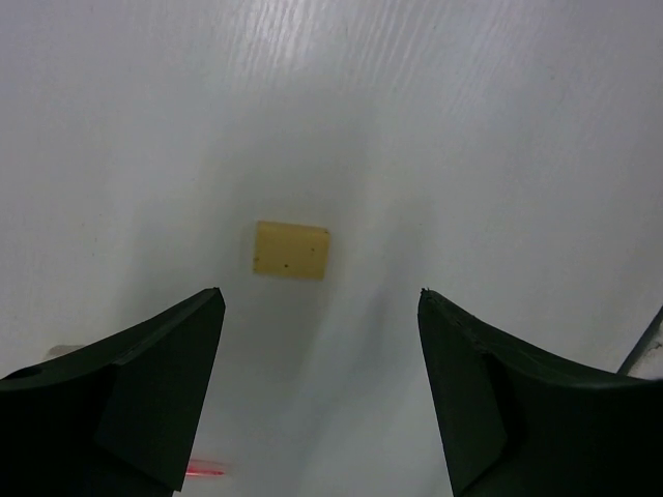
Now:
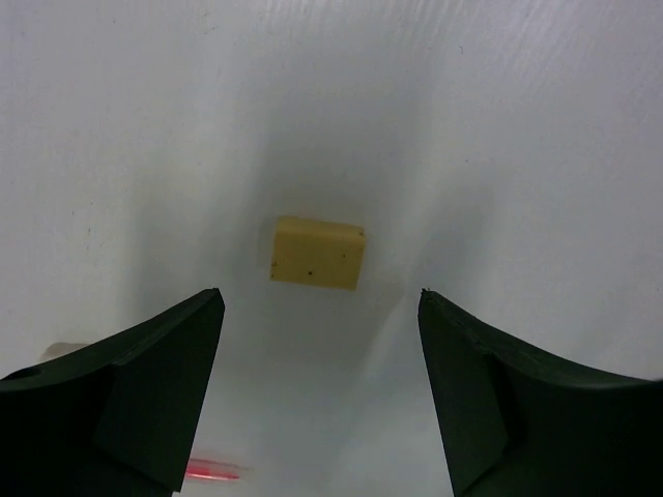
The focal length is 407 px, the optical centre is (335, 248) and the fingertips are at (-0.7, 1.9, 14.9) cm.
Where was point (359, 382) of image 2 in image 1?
[331, 371]
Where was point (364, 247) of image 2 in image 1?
[328, 243]
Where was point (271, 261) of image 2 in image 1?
[254, 256]
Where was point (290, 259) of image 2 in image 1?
[269, 254]
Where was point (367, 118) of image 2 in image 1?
[326, 142]
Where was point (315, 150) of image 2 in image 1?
[286, 167]
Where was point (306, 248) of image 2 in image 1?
[282, 244]
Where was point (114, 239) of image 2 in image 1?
[117, 246]
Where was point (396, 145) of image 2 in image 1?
[349, 163]
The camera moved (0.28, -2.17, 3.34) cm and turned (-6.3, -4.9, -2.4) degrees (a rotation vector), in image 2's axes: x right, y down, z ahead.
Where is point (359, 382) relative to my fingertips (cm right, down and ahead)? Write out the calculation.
In image 1: (331, 371)
Lens distortion: small
With the camera's turn undone = (331, 371) rotated by (6.3, 4.9, 2.4) degrees = (361, 324)
Parallax in y = 324 - 382 = -58 px
Pixels from centre = 324 - 248 = 76 px
Depth = (focal length * move down - pixels from centre * move ahead) / parallax = (407 * (-2.17) - 76 * 3.34) / (-58) = (-883.19 - 253.84) / (-58) = -1137.03 / (-58) = 19.6 cm
Right of the camera = (x - centre x) * depth / focal length = (359 - 335) * 19.6 / 407 = 1.2 cm
Down from the camera = (y - centre y) * depth / focal length = (382 - 248) * 19.6 / 407 = 6.5 cm
Offset = (right, down, depth) - fingertips = (1.2, 6.5, 19.6) - (-0.7, 1.9, 14.9) = (1.9, 4.6, 4.7) cm
Between the fingers? no
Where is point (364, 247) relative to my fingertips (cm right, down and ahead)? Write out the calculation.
In image 1: (328, 243)
Lens distortion: small
With the camera's turn undone = (328, 243) rotated by (6.3, 4.9, 2.4) degrees = (364, 198)
Parallax in y = 198 - 247 = -49 px
Pixels from centre = 198 - 248 = -50 px
Depth = (focal length * move down - pixels from centre * move ahead) / parallax = (407 * (-2.17) - (-50) * 3.34) / (-49) = (-883.19 - (-167)) / (-49) = -716.19 / (-49) = 14.6 cm
Right of the camera = (x - centre x) * depth / focal length = (364 - 335) * 14.6 / 407 = 1.0 cm
Down from the camera = (y - centre y) * depth / focal length = (247 - 248) * 14.6 / 407 = 0.0 cm
Offset = (right, down, depth) - fingertips = (1.0, 0.0, 14.6) - (-0.7, 1.9, 14.9) = (1.7, -1.9, -0.3) cm
Between the fingers? maybe
